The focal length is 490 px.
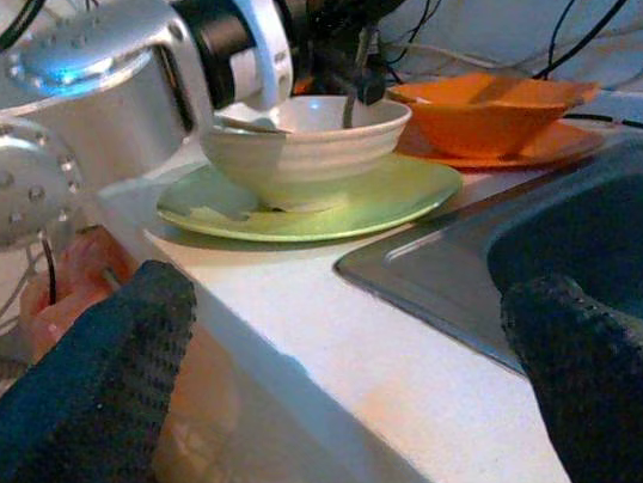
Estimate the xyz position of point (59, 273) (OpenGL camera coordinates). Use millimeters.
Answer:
(-285, -35, -519)

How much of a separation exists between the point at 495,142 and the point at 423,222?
149mm

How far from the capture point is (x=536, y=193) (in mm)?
370

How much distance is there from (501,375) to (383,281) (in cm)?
8.5

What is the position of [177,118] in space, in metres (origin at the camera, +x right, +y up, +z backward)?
(-0.059, 0.050, -0.198)

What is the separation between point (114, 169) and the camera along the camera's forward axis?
0.18 metres

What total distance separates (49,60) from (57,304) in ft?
1.16

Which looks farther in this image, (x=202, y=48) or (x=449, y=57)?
(x=449, y=57)

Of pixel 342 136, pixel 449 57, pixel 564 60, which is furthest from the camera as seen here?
pixel 449 57

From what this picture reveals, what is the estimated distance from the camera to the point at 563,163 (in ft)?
1.39

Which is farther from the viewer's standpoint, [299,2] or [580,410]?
[299,2]

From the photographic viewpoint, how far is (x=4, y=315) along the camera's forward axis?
77.5cm

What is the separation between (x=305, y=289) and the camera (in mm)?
255

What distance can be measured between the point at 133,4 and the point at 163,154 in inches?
2.31

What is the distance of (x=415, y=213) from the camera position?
12.00 inches

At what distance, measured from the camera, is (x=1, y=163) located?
15.8 centimetres

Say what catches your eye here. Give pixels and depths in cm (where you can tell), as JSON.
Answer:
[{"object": "white bowl", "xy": [301, 146], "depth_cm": 27.7}, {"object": "green plate", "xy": [354, 216], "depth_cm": 31.1}, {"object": "orange bowl", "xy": [487, 107]}]

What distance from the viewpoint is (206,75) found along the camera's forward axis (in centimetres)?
19.8
